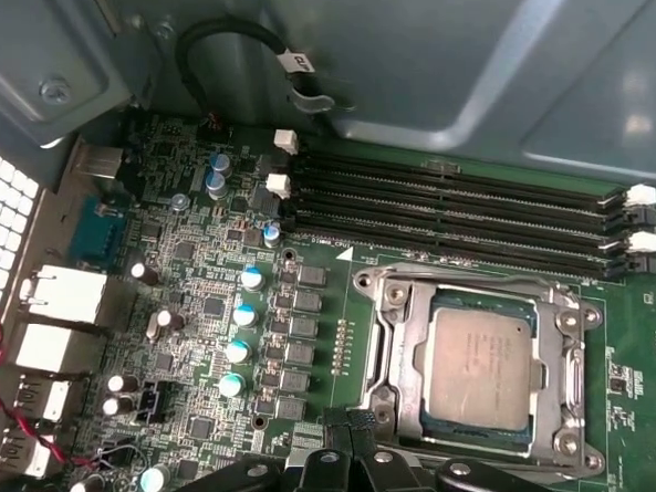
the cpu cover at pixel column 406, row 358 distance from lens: 165 millimeters
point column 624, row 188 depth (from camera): 182 millimeters
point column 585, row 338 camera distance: 177 millimeters
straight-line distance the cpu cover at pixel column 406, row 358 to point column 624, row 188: 116 millimeters
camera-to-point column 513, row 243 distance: 186 millimeters
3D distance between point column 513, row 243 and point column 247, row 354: 119 millimeters
